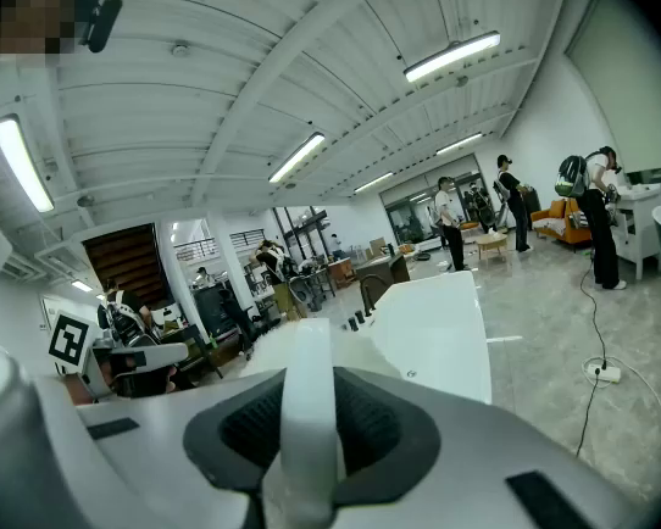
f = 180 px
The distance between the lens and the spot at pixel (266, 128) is 197 cm.
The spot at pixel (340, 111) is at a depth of 214 cm.
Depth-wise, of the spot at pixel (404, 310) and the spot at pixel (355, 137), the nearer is the spot at pixel (404, 310).
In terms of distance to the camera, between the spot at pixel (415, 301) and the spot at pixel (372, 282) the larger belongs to the spot at pixel (372, 282).
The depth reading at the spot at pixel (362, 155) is 369 cm.
